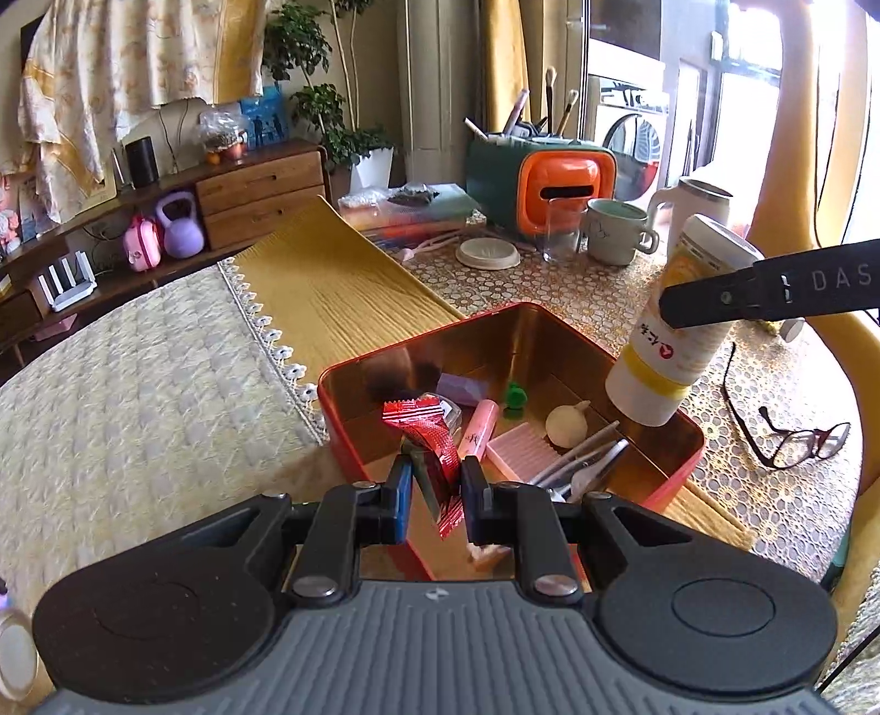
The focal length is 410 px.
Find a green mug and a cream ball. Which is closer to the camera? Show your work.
Green mug: pixel (618, 231), depth ≈ 46.8 cm
Cream ball: pixel (566, 426), depth ≈ 26.1 cm
Depths: 26.1 < 46.8
Answer: cream ball
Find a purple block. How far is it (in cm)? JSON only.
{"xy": [465, 388], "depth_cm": 29.5}
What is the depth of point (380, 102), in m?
1.50
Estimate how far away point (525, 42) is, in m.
1.20
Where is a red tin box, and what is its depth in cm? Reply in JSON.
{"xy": [555, 336], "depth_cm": 30.5}
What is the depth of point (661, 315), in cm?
16.2
